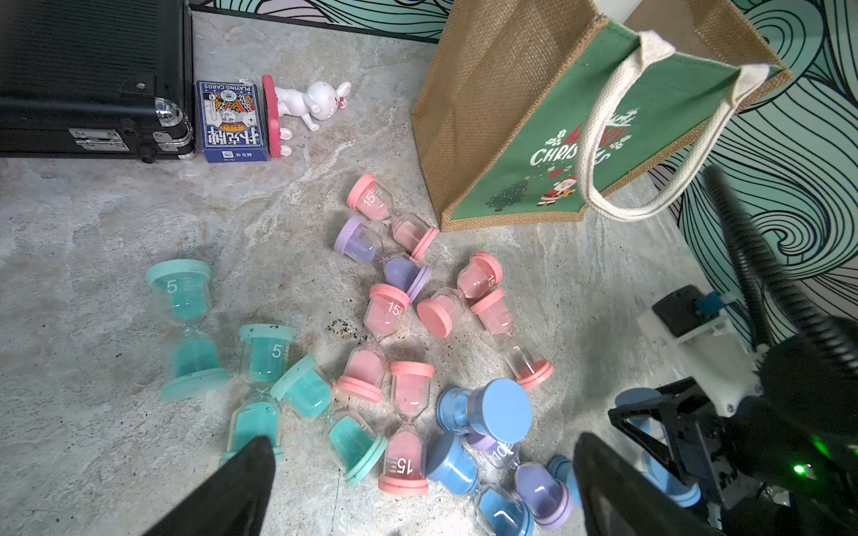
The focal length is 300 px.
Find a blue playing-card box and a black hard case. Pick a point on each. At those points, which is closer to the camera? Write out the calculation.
Blue playing-card box: at (233, 136), depth ~ 32.0 cm
Black hard case: at (96, 60), depth ~ 26.0 cm
Depths: 26.0 < 32.0
Closer to the camera: black hard case
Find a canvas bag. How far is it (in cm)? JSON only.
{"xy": [558, 101], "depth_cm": 23.0}
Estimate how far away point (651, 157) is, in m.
0.358
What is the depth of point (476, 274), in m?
0.347
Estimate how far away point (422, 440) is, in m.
0.283
